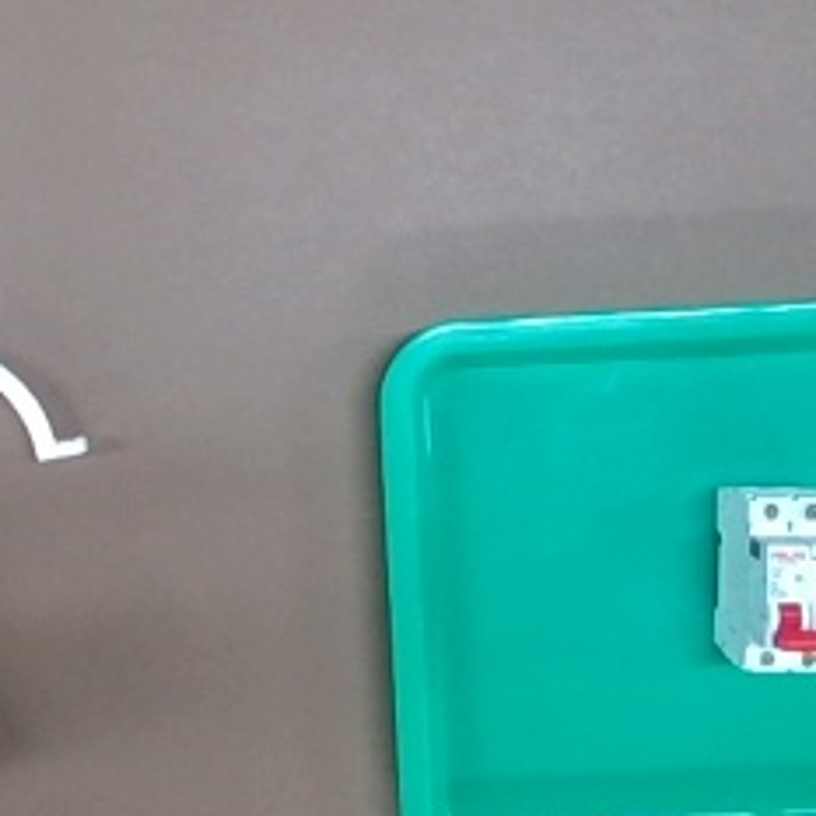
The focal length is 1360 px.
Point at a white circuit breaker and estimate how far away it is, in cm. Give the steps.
Pixel: (782, 565)
Endpoints: (786, 488), (786, 670)
Apparent size = 670 - 488 = 182 px
Actual size: about 7.6 cm
Distance = focal length * actual size / apparent size = 1360 * 7.6 / 182 = 56.8 cm
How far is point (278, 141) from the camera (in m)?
0.614
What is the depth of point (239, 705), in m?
0.632
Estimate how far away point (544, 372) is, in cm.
61.6
